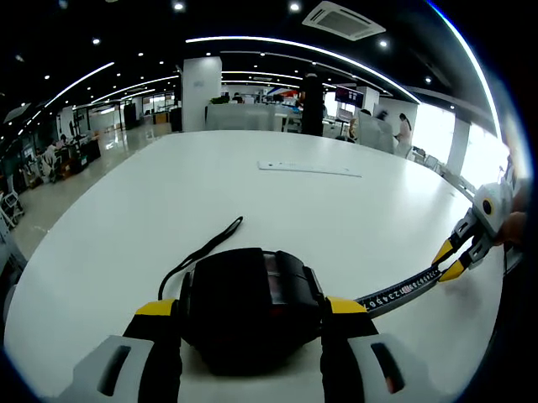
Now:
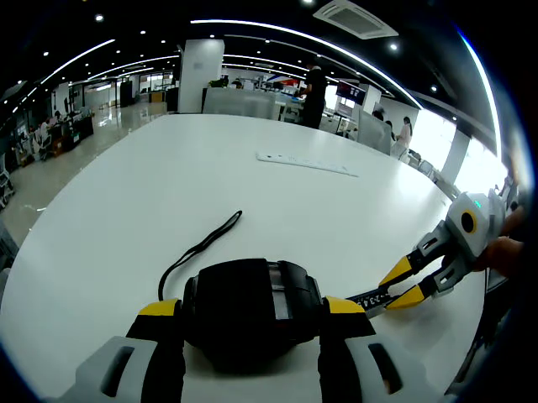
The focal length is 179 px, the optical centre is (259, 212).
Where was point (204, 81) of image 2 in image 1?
[206, 99]
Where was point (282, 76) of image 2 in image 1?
[282, 88]
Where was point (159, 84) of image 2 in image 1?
[162, 105]
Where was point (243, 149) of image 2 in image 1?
[245, 161]
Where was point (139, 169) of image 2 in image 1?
[143, 185]
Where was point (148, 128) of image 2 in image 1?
[152, 147]
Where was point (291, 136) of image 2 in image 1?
[293, 145]
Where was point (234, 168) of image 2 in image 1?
[236, 178]
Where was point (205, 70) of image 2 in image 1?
[205, 88]
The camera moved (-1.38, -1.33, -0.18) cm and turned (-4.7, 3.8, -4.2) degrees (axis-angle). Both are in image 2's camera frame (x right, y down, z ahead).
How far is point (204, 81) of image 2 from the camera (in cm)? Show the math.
Same point in image 1: (206, 99)
Lens distortion: too large to triangulate
Depth by eye ≈ 390.9 cm
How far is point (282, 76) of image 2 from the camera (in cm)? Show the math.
Same point in image 1: (282, 88)
Lens distortion: too large to triangulate
Depth by eye ≈ 502.5 cm
